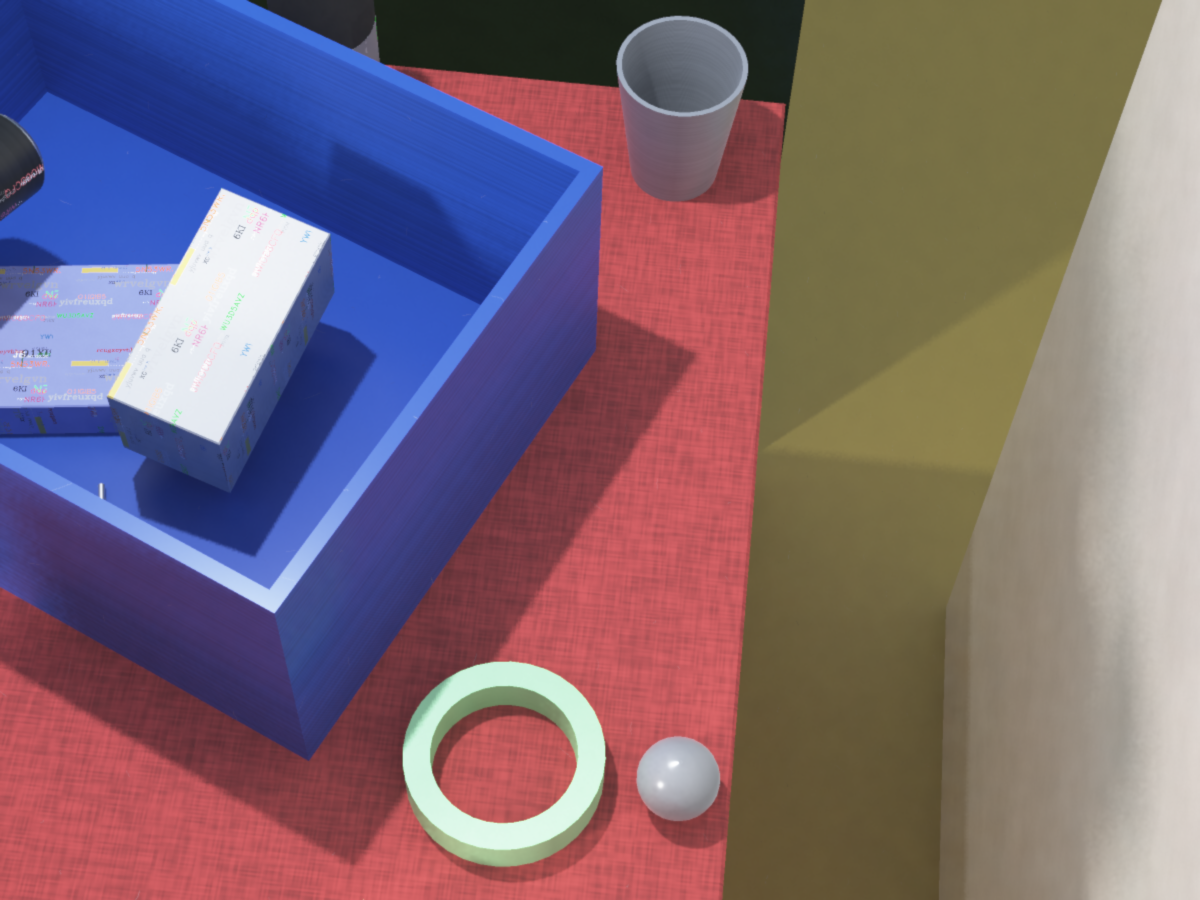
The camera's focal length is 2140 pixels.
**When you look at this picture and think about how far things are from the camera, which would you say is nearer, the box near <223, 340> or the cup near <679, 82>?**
the box

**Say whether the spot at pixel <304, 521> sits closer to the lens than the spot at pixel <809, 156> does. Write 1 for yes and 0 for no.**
1

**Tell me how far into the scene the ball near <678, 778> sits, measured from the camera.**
107.4 cm

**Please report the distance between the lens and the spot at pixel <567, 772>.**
111.8 cm

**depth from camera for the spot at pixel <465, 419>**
109.5 cm

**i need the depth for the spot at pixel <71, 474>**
120.0 cm

